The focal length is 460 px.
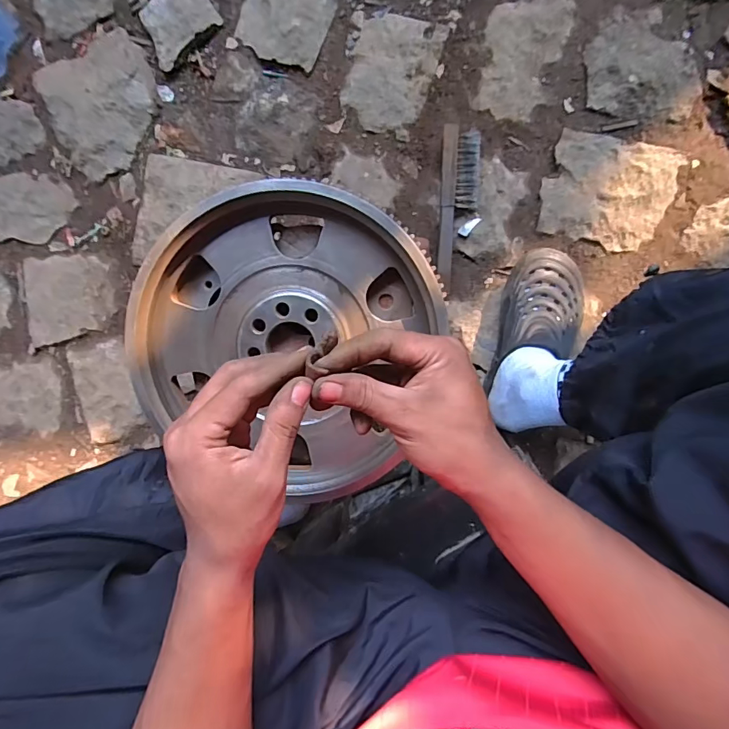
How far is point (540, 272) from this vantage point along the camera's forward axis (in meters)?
0.64

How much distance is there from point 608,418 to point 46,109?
3.103ft

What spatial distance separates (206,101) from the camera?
741 mm

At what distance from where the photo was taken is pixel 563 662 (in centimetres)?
34.4

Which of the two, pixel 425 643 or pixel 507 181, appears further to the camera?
pixel 507 181

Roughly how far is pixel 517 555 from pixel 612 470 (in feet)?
0.36

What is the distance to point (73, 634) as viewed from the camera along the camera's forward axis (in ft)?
1.02

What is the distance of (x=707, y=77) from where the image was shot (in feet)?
2.13

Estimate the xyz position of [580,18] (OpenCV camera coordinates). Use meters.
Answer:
(0.310, -0.498, 0.664)

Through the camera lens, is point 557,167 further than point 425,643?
Yes

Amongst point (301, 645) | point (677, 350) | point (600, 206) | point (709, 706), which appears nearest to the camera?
point (709, 706)

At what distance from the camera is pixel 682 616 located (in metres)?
0.27

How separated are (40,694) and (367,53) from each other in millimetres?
826

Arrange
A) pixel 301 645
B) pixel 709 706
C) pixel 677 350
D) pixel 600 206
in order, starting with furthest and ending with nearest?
pixel 600 206 → pixel 677 350 → pixel 301 645 → pixel 709 706

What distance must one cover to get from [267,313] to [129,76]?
559 millimetres

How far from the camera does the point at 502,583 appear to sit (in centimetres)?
40.4

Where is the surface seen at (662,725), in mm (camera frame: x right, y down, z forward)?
(185, 224, 287)

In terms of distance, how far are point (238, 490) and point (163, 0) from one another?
0.82m

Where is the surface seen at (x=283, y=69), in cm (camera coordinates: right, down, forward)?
(-12.5, -45.7, 71.5)

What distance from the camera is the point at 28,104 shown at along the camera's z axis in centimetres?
76.2

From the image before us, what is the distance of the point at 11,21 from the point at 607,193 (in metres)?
0.96

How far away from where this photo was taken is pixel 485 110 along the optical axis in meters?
0.70
